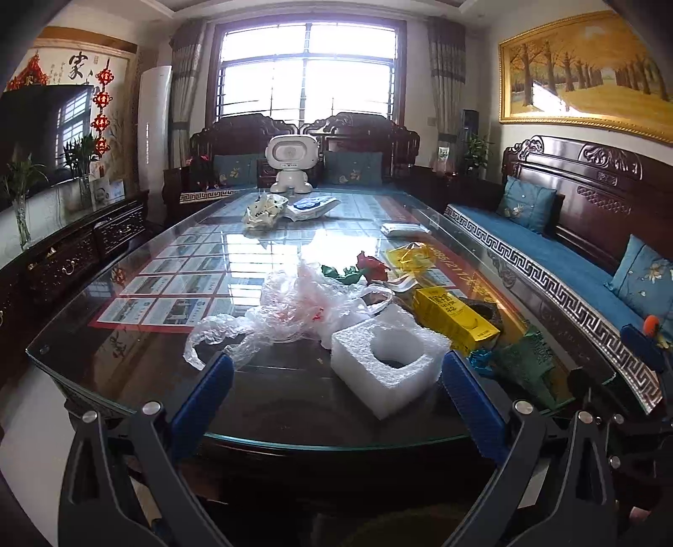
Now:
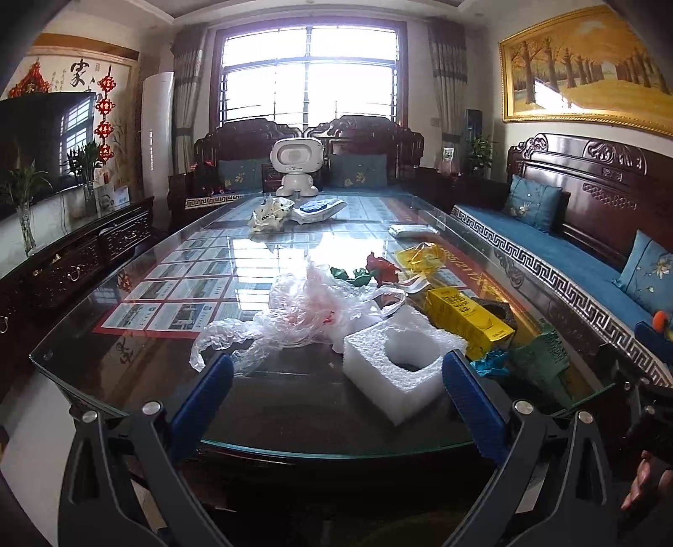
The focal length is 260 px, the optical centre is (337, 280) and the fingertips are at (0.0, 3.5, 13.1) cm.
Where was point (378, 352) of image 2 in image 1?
[364, 349]
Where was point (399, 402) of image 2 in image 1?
[384, 398]
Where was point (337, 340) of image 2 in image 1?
[326, 337]
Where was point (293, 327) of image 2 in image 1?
[283, 323]
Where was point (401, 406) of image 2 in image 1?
[385, 402]
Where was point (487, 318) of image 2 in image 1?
[473, 318]
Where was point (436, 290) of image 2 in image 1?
[424, 290]
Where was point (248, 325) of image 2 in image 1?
[240, 321]
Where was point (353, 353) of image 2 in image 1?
[340, 349]
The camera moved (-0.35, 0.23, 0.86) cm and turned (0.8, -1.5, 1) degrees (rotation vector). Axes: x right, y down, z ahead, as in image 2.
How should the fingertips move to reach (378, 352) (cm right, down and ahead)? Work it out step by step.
In image 1: (364, 349)
Lens distortion: small
Corrected for the turn = (364, 349) rotated by (-0.8, 1.5, -1) degrees = (372, 353)
Disparity in x = 372 - 378 = -6 px, too small to triangulate
Depth by eye ~ 20.9 cm
Right of the camera ~ 3.4 cm
Down from the camera ~ 6.0 cm
From the fingertips = (right, down, depth) - fingertips = (3.4, 6.0, 20.9) - (0.0, 3.5, 13.1) = (3.4, 2.5, 7.8) cm
Would the fingertips close on that exact spot? no
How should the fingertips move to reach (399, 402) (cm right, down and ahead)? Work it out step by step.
In image 1: (384, 398)
Lens distortion: too large to triangulate
Depth by eye ~ 17.8 cm
Right of the camera ~ 4.7 cm
Down from the camera ~ 9.3 cm
From the fingertips = (right, down, depth) - fingertips = (4.7, 9.3, 17.8) - (0.0, 3.5, 13.1) = (4.7, 5.8, 4.7) cm
Would the fingertips close on that exact spot? no
